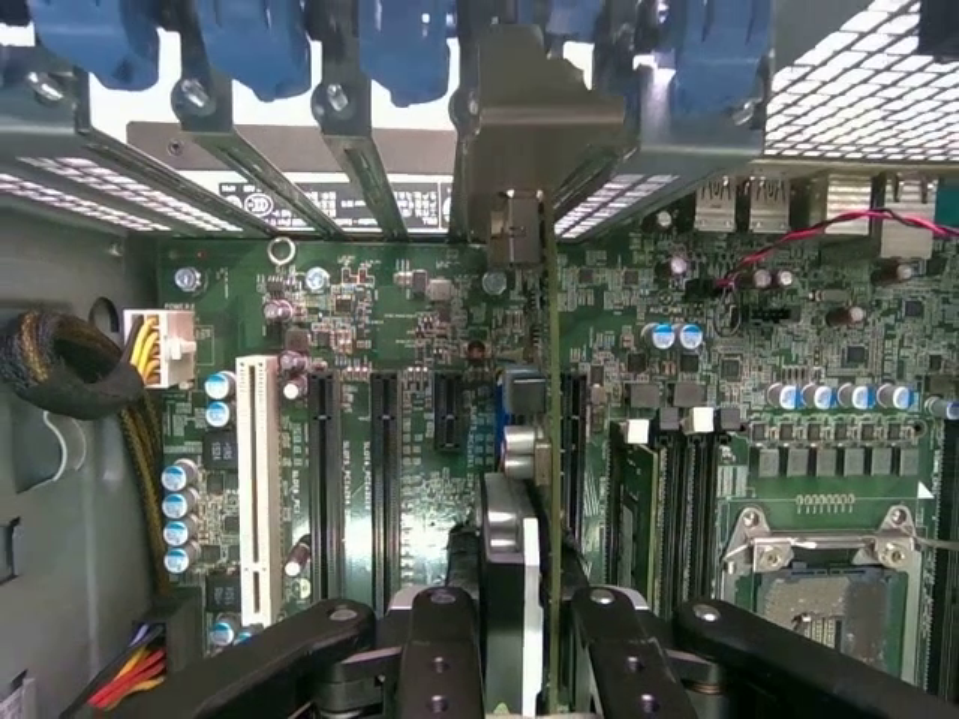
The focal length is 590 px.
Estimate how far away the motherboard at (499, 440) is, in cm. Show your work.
Physical span ≈ 27.4 cm
Edges: (165, 424), (949, 462)
Apparent span = √((949 − 165)² + (462 − 424)²) = 785 px
Depth = focal length × physical span ÷ apparent span = 590 × 27.4 ÷ 785 = 20.6 cm
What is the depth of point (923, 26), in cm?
7.3
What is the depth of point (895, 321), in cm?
20.7
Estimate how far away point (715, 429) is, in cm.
18.8
